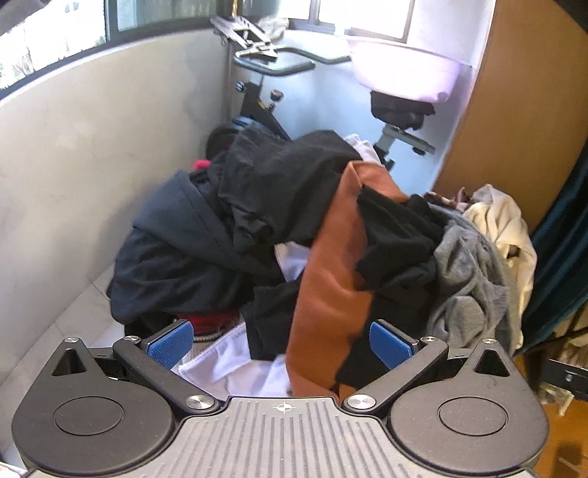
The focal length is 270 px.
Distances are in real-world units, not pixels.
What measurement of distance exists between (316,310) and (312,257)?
3.12 inches

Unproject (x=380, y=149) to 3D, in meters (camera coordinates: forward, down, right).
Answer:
(0.909, -0.381, 0.345)

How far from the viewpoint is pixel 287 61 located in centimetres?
104.3

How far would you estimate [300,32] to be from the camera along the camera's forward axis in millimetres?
939

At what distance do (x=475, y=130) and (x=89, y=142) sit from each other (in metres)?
1.260

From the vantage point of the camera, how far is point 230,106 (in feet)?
4.550

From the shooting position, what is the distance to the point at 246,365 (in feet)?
1.388

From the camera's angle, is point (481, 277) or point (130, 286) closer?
point (481, 277)

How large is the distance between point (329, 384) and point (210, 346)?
203 mm

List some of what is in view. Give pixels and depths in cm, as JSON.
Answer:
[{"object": "cream garment", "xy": [503, 220], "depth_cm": 41.3}, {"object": "pale wall", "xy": [73, 165], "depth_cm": 77.4}, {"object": "exercise bike", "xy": [252, 102], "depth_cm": 101.7}, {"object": "grey knit", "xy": [466, 272], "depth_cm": 37.2}, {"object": "rust-orange garment", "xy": [330, 279], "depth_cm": 39.7}]

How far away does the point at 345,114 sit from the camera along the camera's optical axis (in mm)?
1117

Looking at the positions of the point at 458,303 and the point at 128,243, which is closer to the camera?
the point at 458,303

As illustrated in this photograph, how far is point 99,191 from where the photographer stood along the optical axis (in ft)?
3.123

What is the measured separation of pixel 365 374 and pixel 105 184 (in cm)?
117.2

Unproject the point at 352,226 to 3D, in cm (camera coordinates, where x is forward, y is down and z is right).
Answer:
(42.2, -4.3, 10.6)

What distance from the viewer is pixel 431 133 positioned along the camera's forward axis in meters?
0.823

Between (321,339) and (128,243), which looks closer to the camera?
(321,339)

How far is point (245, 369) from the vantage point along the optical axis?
42.6cm
